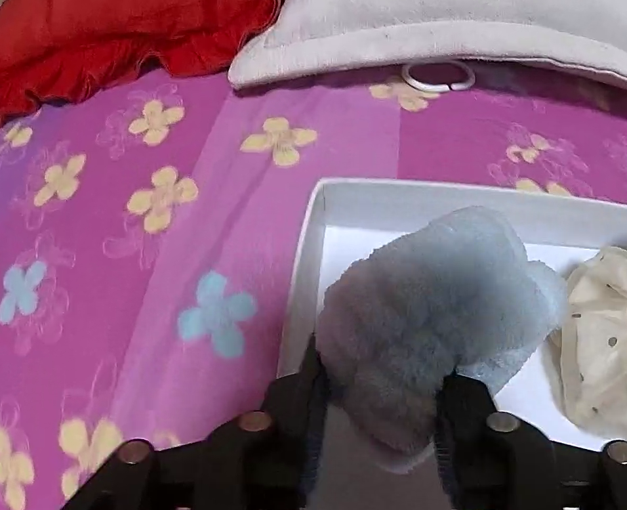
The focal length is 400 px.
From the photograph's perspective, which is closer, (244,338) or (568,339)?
(568,339)

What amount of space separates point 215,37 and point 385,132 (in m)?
0.147

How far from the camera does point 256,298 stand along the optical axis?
17.8cm

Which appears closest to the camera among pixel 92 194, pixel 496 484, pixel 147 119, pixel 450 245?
pixel 496 484

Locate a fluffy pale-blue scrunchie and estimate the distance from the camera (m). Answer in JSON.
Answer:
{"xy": [433, 295], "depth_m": 0.086}

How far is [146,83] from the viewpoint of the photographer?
0.256m

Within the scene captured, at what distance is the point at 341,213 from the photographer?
184 mm

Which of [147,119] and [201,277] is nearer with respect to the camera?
[201,277]

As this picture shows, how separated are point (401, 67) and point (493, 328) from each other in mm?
223

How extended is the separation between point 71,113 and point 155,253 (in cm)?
15.5

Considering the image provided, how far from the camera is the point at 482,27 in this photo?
204 mm

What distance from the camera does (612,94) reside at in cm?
25.3

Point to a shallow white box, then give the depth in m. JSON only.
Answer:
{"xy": [380, 195], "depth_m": 0.174}

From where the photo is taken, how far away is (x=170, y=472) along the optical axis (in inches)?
2.68

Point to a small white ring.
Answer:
[437,77]

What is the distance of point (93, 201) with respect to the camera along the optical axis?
0.684ft

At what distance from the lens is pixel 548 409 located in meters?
0.146

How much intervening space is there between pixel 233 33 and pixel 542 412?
0.976 feet

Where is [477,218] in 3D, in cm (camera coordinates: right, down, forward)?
(4.0, -0.9, 9.4)

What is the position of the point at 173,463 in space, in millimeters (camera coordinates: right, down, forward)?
(-30, 41, 70)
